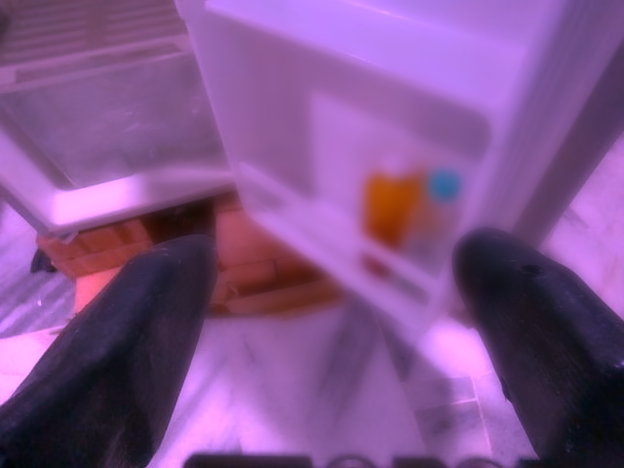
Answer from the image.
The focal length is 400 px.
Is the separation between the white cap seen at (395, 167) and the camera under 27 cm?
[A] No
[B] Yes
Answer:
[A] No
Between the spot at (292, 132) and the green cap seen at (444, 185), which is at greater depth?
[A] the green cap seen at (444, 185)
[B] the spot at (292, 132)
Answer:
[B] the spot at (292, 132)
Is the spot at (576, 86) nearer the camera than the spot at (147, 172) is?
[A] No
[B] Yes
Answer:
[B] Yes
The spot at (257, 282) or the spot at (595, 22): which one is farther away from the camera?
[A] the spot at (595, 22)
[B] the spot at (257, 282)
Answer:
[B] the spot at (257, 282)
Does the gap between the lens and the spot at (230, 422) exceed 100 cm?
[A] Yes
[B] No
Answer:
[B] No
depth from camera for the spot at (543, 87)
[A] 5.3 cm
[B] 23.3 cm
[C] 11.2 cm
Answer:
[B] 23.3 cm
